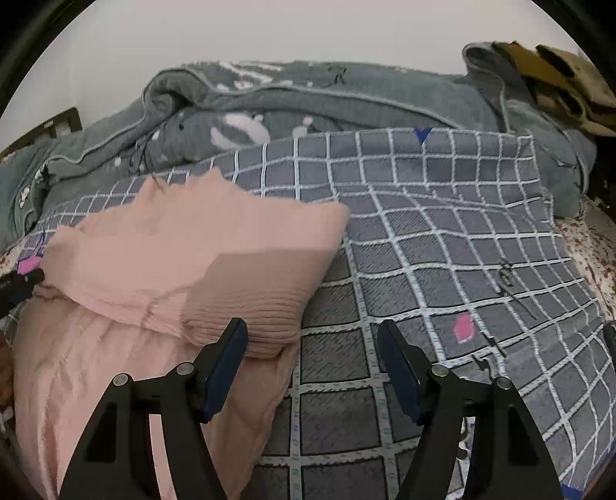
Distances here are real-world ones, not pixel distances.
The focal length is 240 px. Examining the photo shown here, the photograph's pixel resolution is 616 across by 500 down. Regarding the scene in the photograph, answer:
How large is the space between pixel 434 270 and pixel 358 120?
0.245m

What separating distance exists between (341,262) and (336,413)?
0.111m

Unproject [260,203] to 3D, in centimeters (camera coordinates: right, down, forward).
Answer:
(-5.5, -6.2, 24.3)

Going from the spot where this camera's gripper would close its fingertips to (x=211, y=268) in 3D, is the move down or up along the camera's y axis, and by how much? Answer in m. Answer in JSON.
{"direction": "up", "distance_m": 0.032}

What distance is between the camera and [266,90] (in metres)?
0.298

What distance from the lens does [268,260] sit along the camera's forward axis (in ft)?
0.516

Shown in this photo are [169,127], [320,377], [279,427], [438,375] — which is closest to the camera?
[438,375]

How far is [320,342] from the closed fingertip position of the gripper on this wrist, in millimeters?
10

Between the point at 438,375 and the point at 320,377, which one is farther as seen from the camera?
the point at 320,377

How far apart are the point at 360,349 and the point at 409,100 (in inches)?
13.74

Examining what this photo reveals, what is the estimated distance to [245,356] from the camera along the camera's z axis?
0.118m

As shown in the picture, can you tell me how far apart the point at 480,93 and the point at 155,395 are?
0.563m

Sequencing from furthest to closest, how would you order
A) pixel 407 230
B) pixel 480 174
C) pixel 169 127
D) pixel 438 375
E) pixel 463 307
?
1. pixel 169 127
2. pixel 480 174
3. pixel 407 230
4. pixel 463 307
5. pixel 438 375

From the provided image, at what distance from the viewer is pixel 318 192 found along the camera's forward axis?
0.266m

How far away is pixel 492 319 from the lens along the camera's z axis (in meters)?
0.132

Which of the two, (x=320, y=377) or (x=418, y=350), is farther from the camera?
(x=320, y=377)

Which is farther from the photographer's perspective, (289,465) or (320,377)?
(320,377)

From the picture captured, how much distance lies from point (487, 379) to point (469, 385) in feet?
0.202

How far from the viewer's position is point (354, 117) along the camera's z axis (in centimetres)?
29.2

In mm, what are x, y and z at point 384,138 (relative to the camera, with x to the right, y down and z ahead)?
(93, -160, 268)

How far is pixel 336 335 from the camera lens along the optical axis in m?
0.132

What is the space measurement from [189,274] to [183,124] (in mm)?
302

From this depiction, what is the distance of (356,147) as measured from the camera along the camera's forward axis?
280 mm

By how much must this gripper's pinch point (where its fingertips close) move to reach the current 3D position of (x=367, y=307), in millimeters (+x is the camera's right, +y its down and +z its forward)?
(33, -8, 16)

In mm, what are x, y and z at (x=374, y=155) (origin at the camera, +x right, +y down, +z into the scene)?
(80, -139, 279)

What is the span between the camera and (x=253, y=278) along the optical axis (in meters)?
0.148

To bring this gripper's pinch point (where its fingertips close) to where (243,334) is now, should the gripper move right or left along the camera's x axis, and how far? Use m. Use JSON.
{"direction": "left", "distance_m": 0.034}
